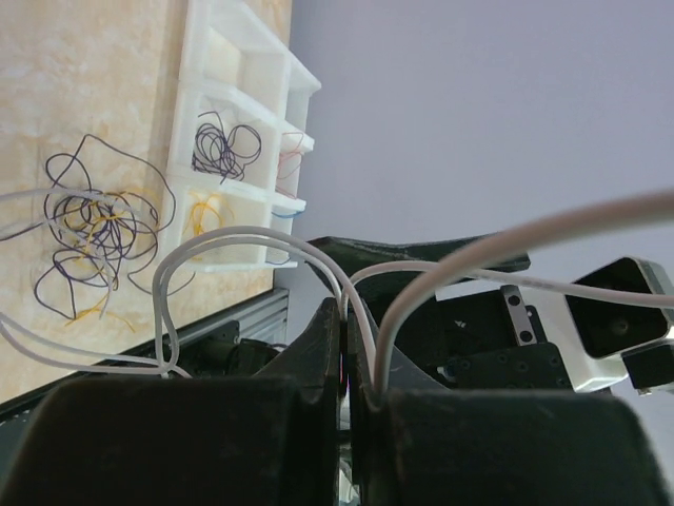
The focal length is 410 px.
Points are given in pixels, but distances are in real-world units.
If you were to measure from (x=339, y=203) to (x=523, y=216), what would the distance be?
37.8 centimetres

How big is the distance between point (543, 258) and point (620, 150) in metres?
0.240

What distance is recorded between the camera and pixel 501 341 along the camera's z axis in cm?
21.8

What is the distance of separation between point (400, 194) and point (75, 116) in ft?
1.944

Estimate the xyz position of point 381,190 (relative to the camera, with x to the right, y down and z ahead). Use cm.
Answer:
(8.3, -13.4, 87.4)

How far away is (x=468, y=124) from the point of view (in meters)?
0.803

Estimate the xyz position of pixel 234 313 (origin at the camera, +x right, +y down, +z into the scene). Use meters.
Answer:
(-0.202, 0.112, 0.768)

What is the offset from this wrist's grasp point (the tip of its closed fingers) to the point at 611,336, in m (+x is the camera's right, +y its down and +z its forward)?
(0.132, 0.022, 0.052)

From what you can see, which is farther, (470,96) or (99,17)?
(470,96)

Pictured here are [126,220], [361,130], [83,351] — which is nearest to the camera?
[83,351]

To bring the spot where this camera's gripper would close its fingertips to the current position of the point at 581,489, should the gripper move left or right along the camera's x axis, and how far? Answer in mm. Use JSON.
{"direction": "right", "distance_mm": 16}

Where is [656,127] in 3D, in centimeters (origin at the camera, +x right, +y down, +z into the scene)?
(55.4, -22.3, 71.8)

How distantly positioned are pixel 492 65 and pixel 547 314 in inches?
27.42

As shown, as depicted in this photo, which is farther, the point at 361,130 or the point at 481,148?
the point at 361,130

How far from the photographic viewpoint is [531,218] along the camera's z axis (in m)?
0.796

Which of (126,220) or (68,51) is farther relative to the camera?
(126,220)

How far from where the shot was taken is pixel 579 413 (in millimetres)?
32

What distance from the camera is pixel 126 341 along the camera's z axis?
54.0cm

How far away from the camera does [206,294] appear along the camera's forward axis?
69.0 cm

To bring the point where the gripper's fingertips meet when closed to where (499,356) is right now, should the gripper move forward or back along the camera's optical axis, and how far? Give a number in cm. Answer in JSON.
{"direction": "forward", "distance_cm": 5.1}

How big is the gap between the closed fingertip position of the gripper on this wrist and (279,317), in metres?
0.831

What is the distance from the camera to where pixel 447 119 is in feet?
2.669

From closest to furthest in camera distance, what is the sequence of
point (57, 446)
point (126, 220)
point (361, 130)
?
point (57, 446)
point (126, 220)
point (361, 130)

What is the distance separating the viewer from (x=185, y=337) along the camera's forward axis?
0.643 m

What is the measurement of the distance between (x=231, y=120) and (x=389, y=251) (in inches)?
21.99

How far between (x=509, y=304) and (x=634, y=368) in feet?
0.203

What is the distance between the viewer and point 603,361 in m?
0.204
